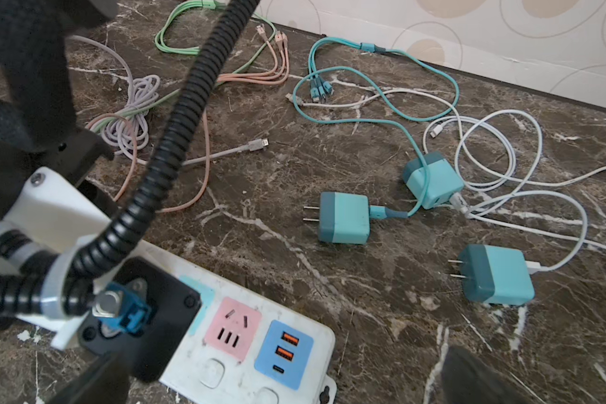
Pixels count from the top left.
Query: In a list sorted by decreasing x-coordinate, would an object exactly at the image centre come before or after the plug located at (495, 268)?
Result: after
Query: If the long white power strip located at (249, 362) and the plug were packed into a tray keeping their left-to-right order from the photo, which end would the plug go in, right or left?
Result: right
